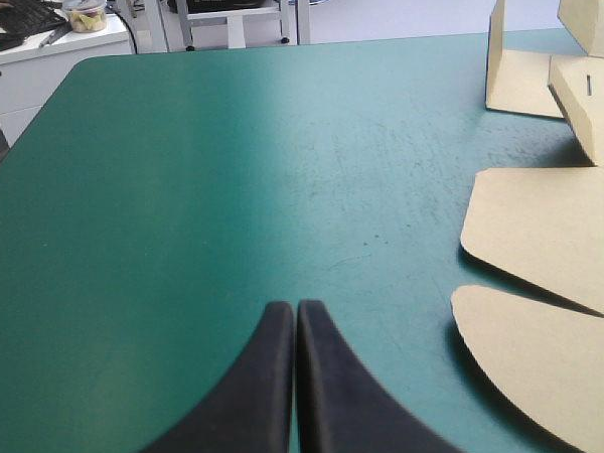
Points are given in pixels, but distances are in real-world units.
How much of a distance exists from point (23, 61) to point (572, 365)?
150.5 cm

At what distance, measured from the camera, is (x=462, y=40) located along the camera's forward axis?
71.4 centimetres

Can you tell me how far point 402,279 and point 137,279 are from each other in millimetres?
201

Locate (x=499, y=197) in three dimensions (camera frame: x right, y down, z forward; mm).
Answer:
(173, -25, 441)

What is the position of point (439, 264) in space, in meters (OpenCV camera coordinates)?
(0.105, 0.029, 0.385)

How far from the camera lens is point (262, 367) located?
3.38 inches

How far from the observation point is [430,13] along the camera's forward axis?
248.5 centimetres

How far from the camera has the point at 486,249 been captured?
39.5 cm

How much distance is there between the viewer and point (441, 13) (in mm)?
2479

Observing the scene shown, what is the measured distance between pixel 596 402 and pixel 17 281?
15.88 inches

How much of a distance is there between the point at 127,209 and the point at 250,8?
214.5cm

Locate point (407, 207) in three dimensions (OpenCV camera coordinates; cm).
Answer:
(9.2, -1.6, 43.6)

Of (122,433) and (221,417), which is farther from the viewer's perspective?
(122,433)

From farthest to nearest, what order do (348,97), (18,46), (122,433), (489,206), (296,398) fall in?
(18,46) → (348,97) → (489,206) → (122,433) → (296,398)

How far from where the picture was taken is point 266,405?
2.96 inches

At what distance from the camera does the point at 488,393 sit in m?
0.305

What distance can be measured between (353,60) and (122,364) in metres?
0.508

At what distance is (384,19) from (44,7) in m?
1.610

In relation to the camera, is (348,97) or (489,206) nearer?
(489,206)

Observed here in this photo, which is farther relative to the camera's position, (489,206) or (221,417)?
(489,206)

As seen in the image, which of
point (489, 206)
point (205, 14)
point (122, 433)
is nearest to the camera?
point (122, 433)

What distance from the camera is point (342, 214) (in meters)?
0.432

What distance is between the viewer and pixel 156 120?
0.573 metres
